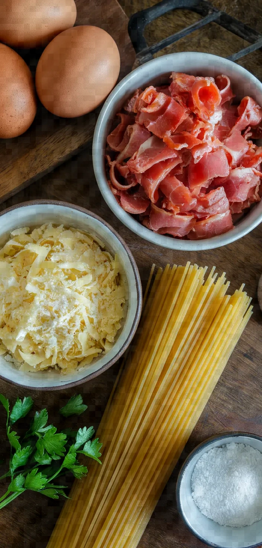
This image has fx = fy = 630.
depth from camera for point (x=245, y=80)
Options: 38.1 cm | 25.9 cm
38.1 cm
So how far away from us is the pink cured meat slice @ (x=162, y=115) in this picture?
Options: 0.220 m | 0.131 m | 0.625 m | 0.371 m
0.371 m
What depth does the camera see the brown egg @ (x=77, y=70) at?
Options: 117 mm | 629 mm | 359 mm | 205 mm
359 mm
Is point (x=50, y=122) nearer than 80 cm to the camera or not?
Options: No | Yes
Yes
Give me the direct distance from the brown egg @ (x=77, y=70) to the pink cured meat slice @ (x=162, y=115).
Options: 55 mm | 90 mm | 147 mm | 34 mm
55 mm
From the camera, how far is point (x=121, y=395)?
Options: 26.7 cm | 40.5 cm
40.5 cm
